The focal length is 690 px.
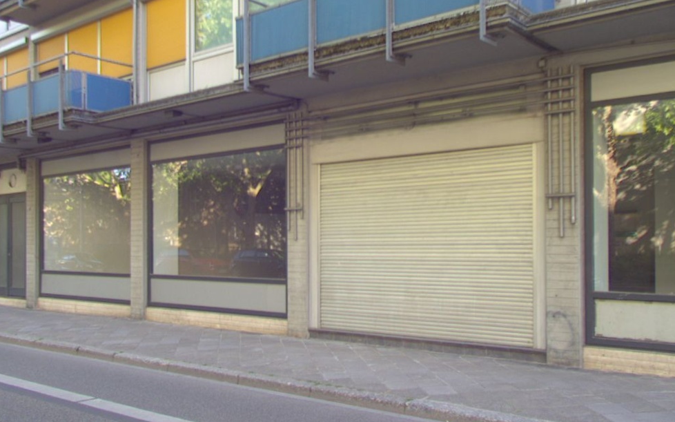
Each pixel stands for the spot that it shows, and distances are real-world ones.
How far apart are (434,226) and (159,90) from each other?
628 centimetres

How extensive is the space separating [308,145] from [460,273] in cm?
304

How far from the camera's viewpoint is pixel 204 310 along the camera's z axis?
11.9m

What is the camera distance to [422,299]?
9.35 meters

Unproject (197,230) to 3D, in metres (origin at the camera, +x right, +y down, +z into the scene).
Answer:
(-3.97, 0.53, 19.14)

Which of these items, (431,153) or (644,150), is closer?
(431,153)

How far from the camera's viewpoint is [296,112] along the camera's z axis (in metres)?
10.6

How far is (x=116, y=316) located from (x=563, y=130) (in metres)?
9.11

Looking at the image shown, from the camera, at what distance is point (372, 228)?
387 inches

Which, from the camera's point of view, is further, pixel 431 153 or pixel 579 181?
pixel 431 153

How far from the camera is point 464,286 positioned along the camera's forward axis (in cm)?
897

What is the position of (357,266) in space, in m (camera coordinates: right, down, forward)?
(0.27, 0.79, 9.99)

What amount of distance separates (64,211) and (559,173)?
11.8 m

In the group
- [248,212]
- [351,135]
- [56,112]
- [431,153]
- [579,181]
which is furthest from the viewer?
[248,212]

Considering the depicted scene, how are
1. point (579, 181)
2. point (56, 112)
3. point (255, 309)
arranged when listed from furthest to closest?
point (56, 112) → point (255, 309) → point (579, 181)

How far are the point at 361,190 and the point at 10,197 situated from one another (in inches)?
400

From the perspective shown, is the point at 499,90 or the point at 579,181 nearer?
the point at 579,181

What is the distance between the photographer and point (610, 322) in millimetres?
7898

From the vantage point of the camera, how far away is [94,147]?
13.8 m

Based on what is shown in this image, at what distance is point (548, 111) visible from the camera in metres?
8.29

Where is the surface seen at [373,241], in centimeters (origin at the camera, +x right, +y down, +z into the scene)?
(49, 42, 985)

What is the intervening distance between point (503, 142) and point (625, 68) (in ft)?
5.02

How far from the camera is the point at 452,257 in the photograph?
908cm
